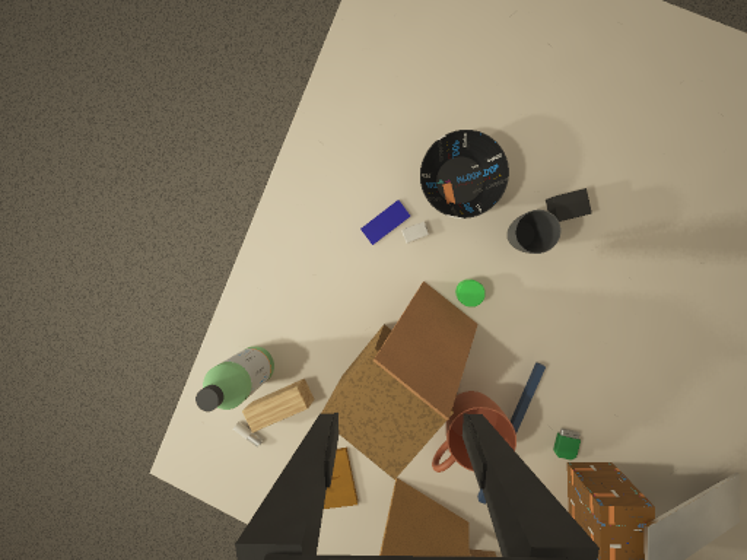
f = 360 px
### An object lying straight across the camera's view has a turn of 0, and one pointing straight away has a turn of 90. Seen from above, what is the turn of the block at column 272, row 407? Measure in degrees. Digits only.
26

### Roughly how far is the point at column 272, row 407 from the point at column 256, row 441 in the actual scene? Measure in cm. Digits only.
8.2

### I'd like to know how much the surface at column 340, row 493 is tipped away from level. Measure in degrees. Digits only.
0

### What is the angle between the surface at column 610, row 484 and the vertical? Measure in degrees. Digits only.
0

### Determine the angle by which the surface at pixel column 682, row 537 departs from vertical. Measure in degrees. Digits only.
61

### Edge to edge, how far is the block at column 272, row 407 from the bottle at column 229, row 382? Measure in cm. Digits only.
2.0

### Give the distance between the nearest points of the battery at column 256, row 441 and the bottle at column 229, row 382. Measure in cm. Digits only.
6.7

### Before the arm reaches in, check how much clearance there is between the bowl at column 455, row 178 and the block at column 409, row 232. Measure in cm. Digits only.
3.3

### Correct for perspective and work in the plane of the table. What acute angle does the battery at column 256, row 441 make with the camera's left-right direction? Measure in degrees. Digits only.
35

